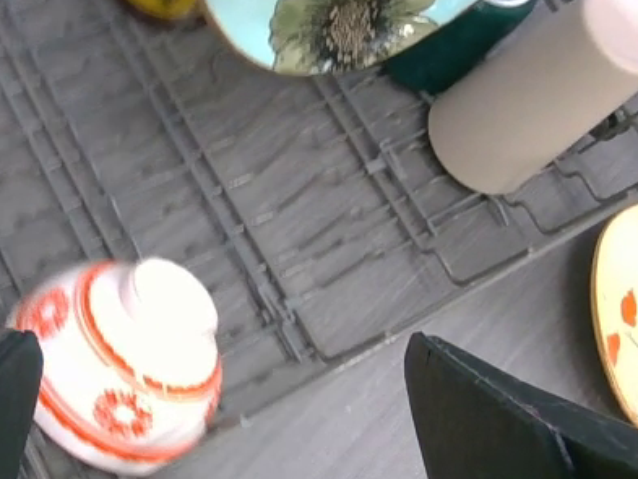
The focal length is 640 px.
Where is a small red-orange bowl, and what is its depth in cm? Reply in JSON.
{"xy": [120, 362], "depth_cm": 27.3}
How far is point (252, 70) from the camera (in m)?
0.451
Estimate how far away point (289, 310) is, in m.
0.399
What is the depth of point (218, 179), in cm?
41.5
